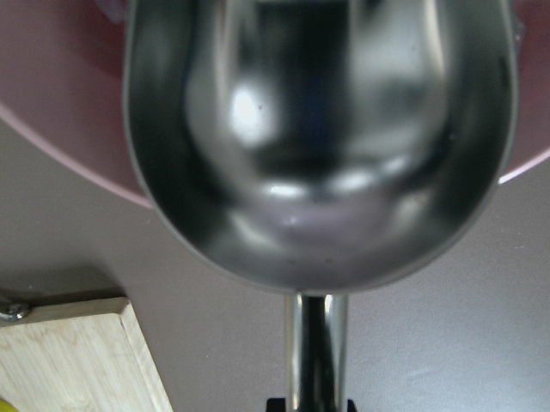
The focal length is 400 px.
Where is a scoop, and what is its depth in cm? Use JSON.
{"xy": [320, 143], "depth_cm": 11.2}
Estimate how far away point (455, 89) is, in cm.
11.1
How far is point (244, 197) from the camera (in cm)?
11.4
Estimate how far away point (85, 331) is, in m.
0.23
